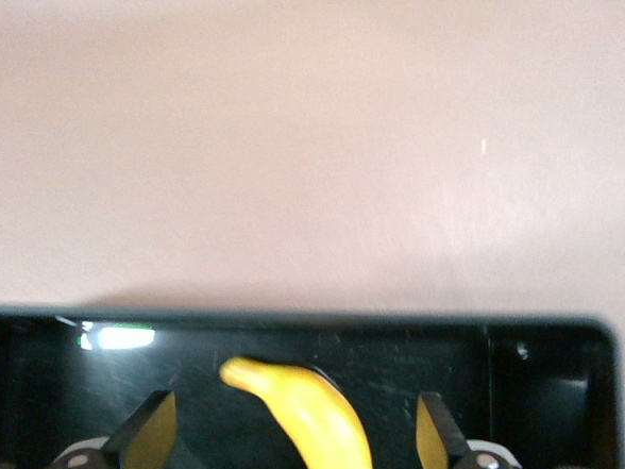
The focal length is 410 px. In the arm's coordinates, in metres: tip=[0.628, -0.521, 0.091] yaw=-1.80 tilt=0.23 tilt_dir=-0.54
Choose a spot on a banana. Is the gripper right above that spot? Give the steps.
Banana: pixel (324, 426)
Where the gripper would land: (296, 385)
Offset right in the image ~ 0.015 m
Offset up in the image ~ -0.021 m
Image right, in the arm's axes = (cos(yaw), sin(yaw)) = (cos(-1.80), sin(-1.80)) = (-0.227, -0.974)
Image up, in the arm's axes = (-sin(yaw), cos(yaw)) = (0.974, -0.227)
Move = offset right * image right + offset up * image up = 0.015 * (-0.227, -0.974) + (-0.021) * (0.974, -0.227) = (-0.024, -0.010) m
Goal = tip + move = (0.628, -0.521) + (-0.024, -0.010) = (0.604, -0.531) m
Distance to move = sqrt((-0.024)**2 + (-0.010)**2) = 0.026 m
Lined up (within 0.02 m)? 0.026 >= 0.02, so no
